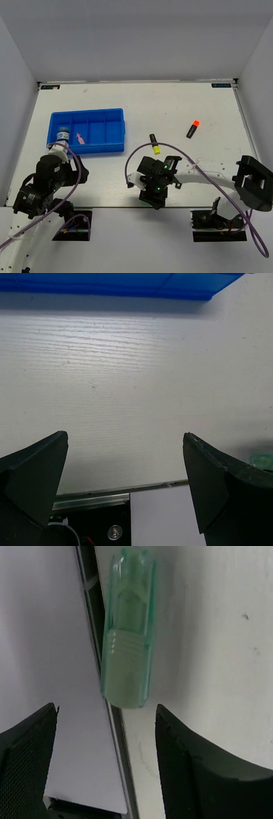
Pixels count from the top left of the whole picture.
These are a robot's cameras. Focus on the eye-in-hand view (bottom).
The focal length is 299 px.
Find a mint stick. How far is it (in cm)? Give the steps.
Pixel: (129, 638)
Edge pixels: (123, 708), (134, 546)
Apparent size = sqrt((134 - 123)^2 + (708 - 546)^2) = 162 px
Actual size: about 8.3 cm
Depth = focal length * actual size / apparent size = 299 * 8.3 / 162 = 15.3 cm
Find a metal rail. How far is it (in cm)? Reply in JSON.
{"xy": [91, 611], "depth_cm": 15.7}
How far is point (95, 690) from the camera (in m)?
0.184
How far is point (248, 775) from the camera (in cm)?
6.5
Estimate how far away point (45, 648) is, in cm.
17.7
